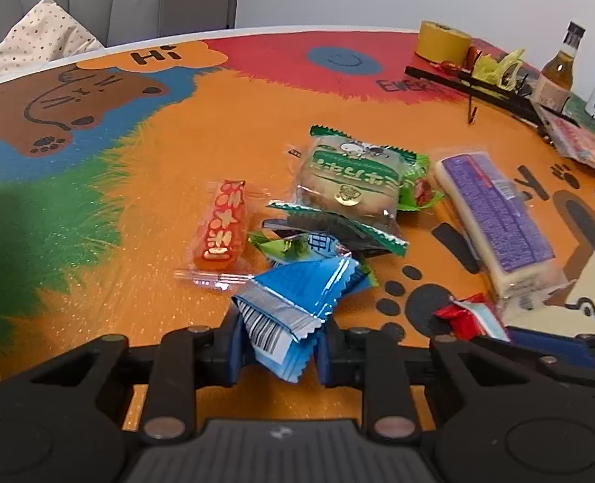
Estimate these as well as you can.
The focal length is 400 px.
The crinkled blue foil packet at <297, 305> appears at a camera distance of 14 cm.
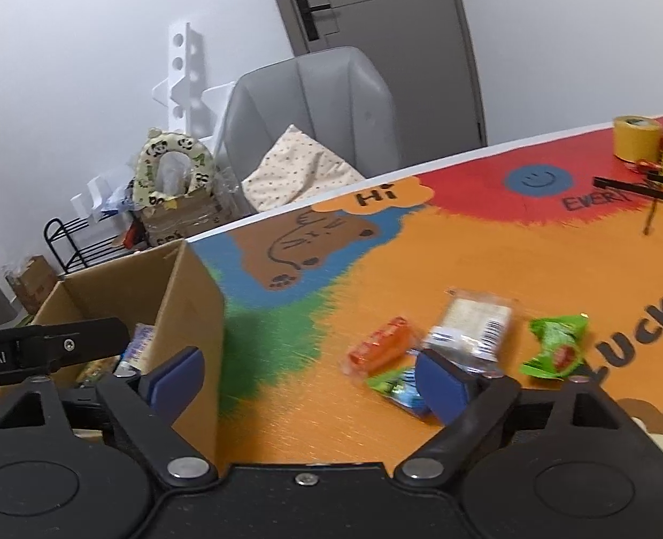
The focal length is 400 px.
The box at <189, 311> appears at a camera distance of 29 cm.
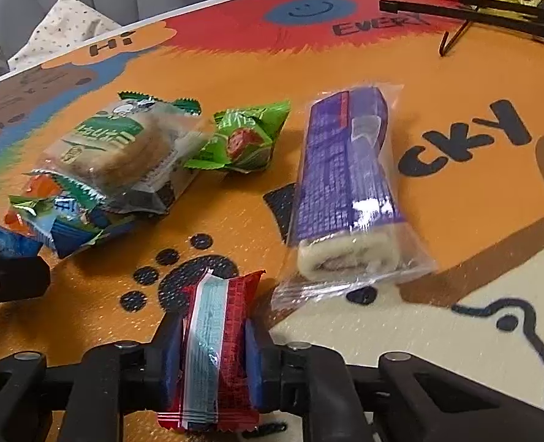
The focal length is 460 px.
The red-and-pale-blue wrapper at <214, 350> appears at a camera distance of 13 cm.
